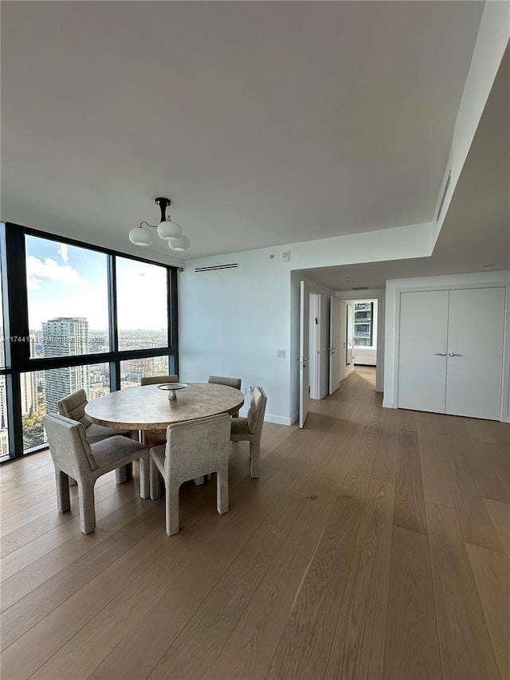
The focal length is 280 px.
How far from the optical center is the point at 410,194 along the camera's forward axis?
8.22 feet

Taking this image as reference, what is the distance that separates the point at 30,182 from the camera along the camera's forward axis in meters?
2.29

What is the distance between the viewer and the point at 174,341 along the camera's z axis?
204 inches

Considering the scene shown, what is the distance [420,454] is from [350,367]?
596 centimetres

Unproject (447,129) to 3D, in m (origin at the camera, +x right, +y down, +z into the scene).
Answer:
(1.16, -1.26, 1.66)

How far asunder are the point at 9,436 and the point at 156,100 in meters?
3.55

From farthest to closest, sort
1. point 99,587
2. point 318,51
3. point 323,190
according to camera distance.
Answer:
point 323,190
point 99,587
point 318,51

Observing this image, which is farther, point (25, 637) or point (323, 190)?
point (323, 190)

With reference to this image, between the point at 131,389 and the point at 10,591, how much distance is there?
176 centimetres

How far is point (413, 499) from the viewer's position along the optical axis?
233 cm

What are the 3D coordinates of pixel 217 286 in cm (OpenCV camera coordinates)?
(-64, -91, 470)

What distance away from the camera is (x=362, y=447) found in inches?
131

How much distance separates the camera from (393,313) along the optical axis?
4844 millimetres

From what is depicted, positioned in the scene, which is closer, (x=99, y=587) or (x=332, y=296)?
(x=99, y=587)

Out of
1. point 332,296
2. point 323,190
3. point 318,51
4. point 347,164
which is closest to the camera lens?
point 318,51

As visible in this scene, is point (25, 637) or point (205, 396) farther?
point (205, 396)

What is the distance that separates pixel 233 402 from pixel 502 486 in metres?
2.56

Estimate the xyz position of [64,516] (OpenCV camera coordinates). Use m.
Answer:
(-1.48, 1.36, 2.14)

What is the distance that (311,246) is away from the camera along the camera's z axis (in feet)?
12.7

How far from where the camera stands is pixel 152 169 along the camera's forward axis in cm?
210

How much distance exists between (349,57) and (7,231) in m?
3.51

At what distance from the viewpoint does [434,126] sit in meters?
1.64

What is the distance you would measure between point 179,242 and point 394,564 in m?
2.81
